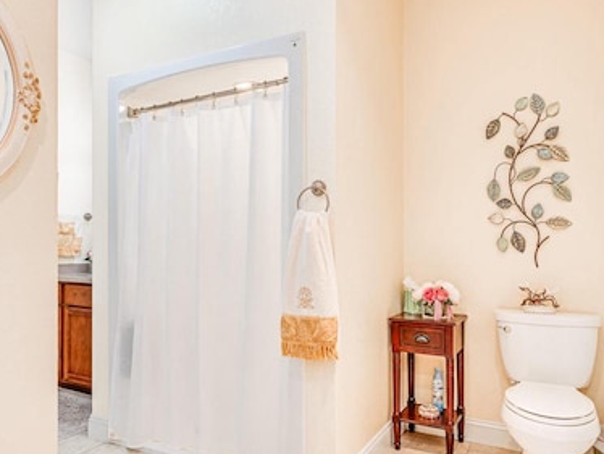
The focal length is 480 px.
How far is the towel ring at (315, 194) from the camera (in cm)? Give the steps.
Endpoints: (296, 198), (329, 198)
True span ≈ 14.6 cm
Span in the image = 329 - 296 = 33 px
Depth = focal length · true span / span in the image = 480 · 14.6 / 33 = 212.4 cm
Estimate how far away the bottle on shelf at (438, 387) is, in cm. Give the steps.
Endpoints: (437, 366), (438, 412)
True span ≈ 26.3 cm
Span in the image = √((438 - 437)² + (412 - 366)²) = 46 px
Depth = focal length · true span / span in the image = 480 · 26.3 / 46 = 274.4 cm
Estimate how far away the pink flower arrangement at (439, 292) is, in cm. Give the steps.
Endpoints: (413, 292), (460, 294)
True span ≈ 25.0 cm
Span in the image = √((460 - 413)² + (294 - 292)²) = 47 px
Depth = focal length · true span / span in the image = 480 · 25.0 / 47 = 255.3 cm
